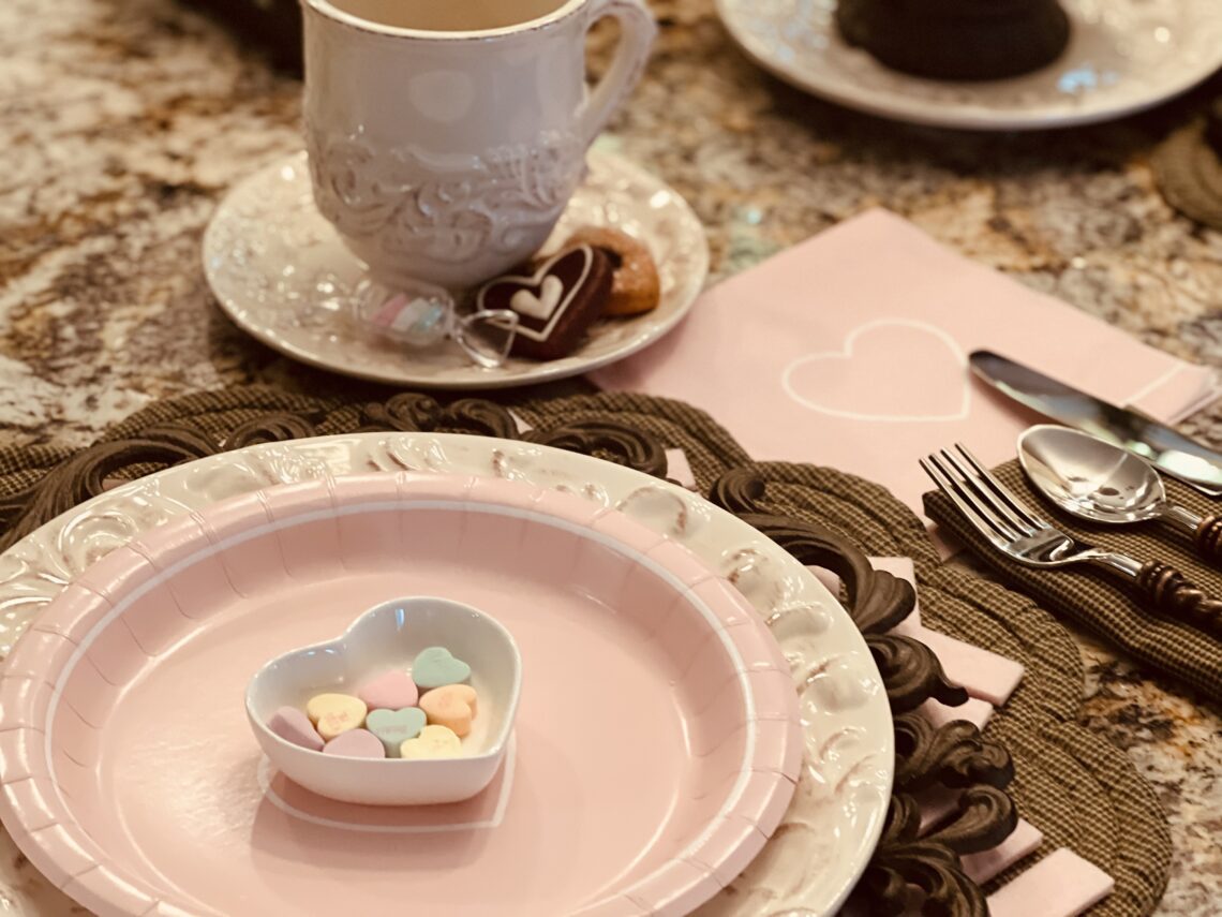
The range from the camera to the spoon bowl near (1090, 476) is 65 cm.
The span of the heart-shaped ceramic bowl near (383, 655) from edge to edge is 7 cm.
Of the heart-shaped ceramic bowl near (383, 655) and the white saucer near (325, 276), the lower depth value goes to the heart-shaped ceramic bowl.
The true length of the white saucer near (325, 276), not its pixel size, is 18 cm.
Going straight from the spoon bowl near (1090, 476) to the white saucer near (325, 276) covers 28 cm.
